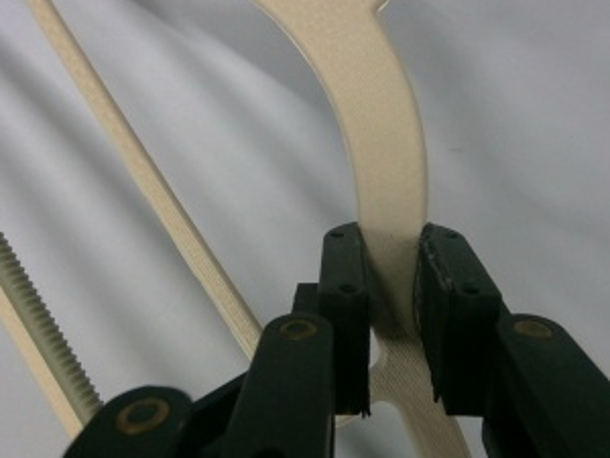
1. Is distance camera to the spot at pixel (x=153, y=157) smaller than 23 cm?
Yes
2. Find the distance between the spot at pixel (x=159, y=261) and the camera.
16.8 cm
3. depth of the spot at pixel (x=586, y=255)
13.0 cm
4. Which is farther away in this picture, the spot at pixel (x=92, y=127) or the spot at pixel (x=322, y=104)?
The spot at pixel (x=92, y=127)
